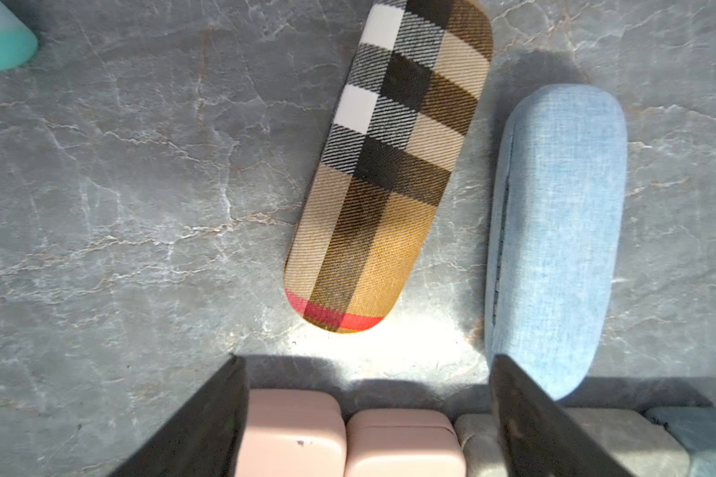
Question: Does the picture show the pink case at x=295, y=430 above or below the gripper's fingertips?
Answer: Below

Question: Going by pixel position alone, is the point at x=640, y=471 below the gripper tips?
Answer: Yes

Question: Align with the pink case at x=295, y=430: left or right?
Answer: Left

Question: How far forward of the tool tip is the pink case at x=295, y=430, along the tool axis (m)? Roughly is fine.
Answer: Roughly 0.03 m

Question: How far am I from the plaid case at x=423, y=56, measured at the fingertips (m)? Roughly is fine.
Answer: Roughly 0.11 m

